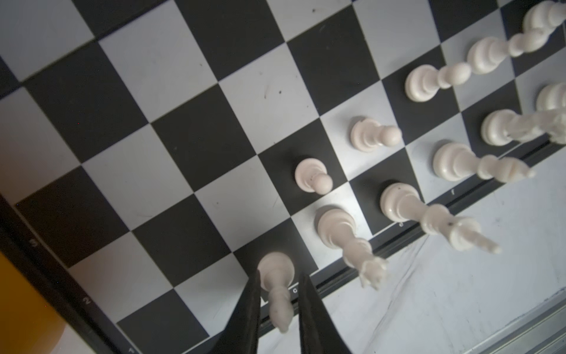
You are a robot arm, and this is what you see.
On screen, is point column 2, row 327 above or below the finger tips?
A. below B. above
A.
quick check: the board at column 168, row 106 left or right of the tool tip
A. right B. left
B.
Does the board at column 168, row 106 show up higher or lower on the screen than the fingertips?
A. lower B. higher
B.
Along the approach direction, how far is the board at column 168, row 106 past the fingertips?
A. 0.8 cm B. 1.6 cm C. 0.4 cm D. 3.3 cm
D.
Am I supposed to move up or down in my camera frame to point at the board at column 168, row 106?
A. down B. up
B.
